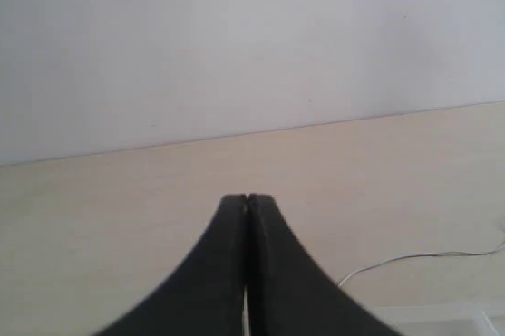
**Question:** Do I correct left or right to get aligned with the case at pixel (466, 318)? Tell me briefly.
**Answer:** The case at pixel (466, 318)? right.

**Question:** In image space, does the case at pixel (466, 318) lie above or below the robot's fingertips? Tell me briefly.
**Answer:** In the camera image, the case at pixel (466, 318) is below the robot's fingertips.

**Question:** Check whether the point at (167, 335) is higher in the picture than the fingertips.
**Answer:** No.

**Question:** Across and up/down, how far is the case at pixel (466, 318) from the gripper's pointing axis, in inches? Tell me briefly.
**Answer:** You'd move 6.8 in to the right and 8.3 in down.

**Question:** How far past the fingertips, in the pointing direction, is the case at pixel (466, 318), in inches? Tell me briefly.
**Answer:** Something like 6.9 in.

